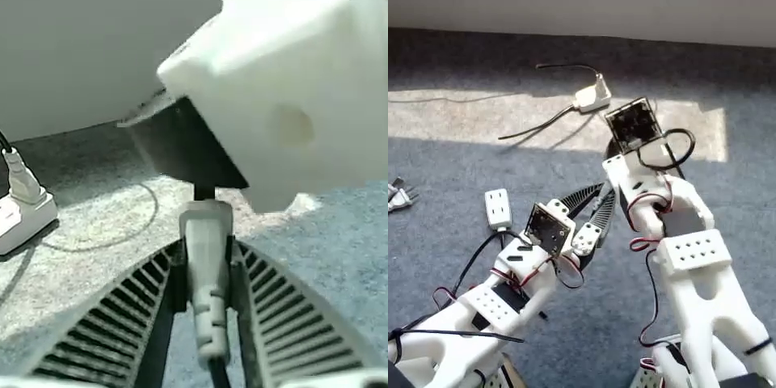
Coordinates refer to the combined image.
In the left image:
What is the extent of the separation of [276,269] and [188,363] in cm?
13.6

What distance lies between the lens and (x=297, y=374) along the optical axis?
80mm

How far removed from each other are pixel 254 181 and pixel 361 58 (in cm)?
3.6

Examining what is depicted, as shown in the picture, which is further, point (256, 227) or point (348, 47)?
point (256, 227)

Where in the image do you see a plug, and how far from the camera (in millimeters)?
(204, 297), 119 millimeters

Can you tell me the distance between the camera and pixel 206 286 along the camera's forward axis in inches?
4.77

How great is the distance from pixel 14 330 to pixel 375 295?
0.200 metres

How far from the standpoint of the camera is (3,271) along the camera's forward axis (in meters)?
0.287

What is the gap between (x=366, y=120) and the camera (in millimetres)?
73

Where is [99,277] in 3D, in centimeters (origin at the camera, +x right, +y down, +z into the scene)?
(-5.7, 5.0, 28.1)

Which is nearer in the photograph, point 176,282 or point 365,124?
point 365,124

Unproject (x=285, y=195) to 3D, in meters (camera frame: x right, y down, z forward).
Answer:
(0.019, 0.000, 0.094)

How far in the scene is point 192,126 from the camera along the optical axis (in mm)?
94

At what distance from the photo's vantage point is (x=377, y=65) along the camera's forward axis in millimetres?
67

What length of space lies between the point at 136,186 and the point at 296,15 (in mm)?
304

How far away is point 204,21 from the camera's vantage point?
0.462 metres

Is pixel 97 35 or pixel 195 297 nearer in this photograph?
pixel 195 297

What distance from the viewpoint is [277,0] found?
80mm
